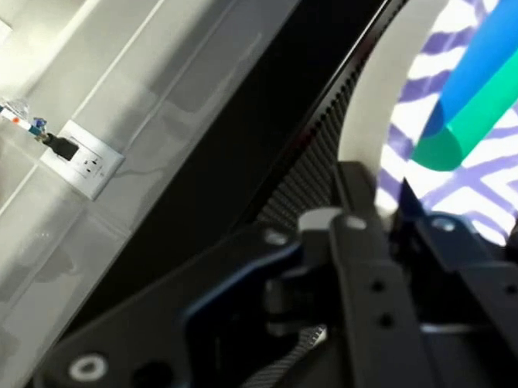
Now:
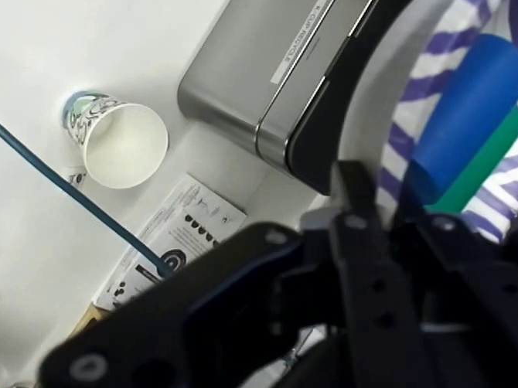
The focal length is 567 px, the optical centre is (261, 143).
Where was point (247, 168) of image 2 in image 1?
out of view
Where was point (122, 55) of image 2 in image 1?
out of view
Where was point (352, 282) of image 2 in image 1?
on the gripper
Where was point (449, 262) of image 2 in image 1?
on the gripper
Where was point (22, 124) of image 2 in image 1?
out of view
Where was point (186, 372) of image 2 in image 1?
on the gripper
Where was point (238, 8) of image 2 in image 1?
out of view
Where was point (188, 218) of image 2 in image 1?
out of view
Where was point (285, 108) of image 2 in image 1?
out of view
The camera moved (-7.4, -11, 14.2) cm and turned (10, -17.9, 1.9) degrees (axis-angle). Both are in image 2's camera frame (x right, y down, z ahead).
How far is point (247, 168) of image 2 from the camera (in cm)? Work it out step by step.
In image 1: out of view, so can't triangulate
Depth by eye ≈ 81.4 cm
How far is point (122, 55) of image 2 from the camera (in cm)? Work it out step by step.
In image 1: out of view, so can't triangulate
Depth by eye ≈ 64.1 cm
